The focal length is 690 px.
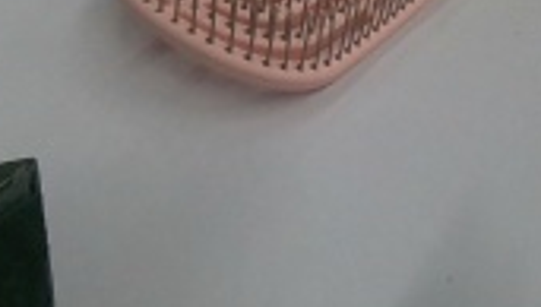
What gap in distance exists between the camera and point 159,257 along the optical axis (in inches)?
6.06

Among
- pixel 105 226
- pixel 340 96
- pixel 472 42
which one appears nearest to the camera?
pixel 105 226

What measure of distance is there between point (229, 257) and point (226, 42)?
60mm

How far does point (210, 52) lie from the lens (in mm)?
182

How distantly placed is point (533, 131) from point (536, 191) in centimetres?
2.1

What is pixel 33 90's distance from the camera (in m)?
0.179

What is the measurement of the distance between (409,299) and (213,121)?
0.219 feet

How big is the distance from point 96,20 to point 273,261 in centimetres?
8.9

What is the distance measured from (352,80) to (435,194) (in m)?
0.042

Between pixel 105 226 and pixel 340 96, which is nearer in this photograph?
pixel 105 226

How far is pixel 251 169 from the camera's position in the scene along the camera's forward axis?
0.172m

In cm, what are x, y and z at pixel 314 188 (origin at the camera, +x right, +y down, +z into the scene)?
(1.1, 0.9, 17.0)

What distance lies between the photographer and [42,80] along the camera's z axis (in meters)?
0.181

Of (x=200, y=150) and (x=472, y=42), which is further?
(x=472, y=42)

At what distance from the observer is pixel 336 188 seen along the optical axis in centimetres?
17.1

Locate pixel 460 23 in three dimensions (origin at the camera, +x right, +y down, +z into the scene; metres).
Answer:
(0.061, -0.042, 0.216)

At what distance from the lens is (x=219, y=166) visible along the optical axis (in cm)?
17.1

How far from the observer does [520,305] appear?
15.5 centimetres

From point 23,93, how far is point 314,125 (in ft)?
0.246

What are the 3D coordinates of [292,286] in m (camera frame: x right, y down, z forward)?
(0.005, 0.029, 0.153)

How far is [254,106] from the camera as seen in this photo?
18.4 cm

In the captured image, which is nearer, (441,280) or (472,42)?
(441,280)

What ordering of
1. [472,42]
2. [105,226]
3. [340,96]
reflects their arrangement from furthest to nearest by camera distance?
[472,42], [340,96], [105,226]
